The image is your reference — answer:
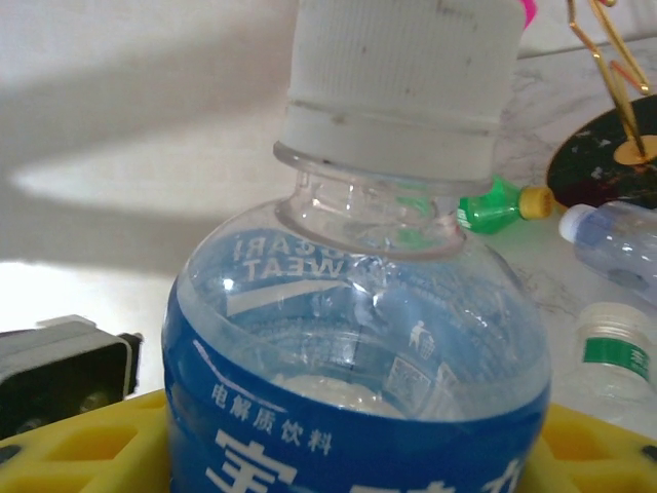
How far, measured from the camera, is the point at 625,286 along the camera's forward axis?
0.945 feet

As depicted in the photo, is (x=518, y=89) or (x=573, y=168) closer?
(x=573, y=168)

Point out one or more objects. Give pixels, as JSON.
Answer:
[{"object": "bottle", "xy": [359, 411]}]

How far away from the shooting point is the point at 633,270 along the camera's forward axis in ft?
0.89

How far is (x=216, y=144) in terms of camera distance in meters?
0.59

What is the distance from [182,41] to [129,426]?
58.1 cm

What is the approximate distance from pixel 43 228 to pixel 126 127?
0.567 feet

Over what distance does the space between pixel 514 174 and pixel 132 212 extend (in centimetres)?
50.6

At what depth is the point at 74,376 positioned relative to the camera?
0.410ft

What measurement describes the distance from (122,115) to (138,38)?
0.10m

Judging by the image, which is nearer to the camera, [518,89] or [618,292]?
[618,292]

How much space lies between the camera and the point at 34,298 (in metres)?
0.55

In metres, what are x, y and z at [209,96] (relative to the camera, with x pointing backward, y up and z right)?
(-0.570, 0.218, -0.168)

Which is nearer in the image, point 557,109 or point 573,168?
point 573,168

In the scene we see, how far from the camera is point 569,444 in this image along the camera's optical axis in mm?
71

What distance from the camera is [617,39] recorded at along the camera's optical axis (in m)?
0.26

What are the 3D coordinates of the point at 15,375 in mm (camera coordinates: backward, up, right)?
(-111, -35, -87)

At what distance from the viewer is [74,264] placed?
0.56m
